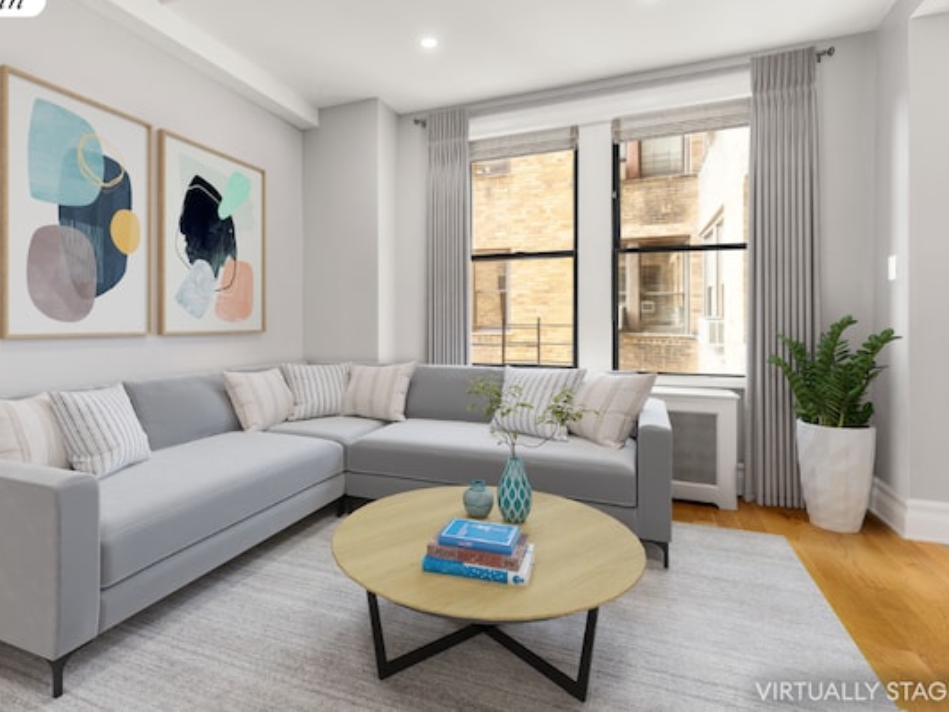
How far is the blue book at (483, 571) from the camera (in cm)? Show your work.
Endpoints: (421, 569), (534, 560)
Real span ≈ 31.7 cm
Span in the image = √((534 − 421)² + (569 − 560)²) = 113 px
Focal length ≈ 530 px
Distance = focal length × real span / span in the image = 530 × 31.7 / 113 = 148.7 cm
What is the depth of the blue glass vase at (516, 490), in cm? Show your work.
Endpoints: (514, 455), (514, 524)
Real span ≈ 23.8 cm
Span in the image = 524 − 455 = 69 px
Distance = focal length × real span / span in the image = 530 × 23.8 / 69 = 182.8 cm
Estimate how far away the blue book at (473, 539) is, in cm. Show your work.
Endpoints: (441, 530), (520, 542)
Real span ≈ 23.5 cm
Span in the image = √((520 − 441)² + (542 − 530)²) = 80 px
Distance = focal length × real span / span in the image = 530 × 23.5 / 80 = 155.7 cm
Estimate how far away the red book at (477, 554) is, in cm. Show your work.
Endpoints: (425, 554), (527, 550)
Real span ≈ 28.8 cm
Span in the image = √((527 − 425)² + (554 − 550)²) = 102 px
Distance = focal length × real span / span in the image = 530 × 28.8 / 102 = 149.6 cm
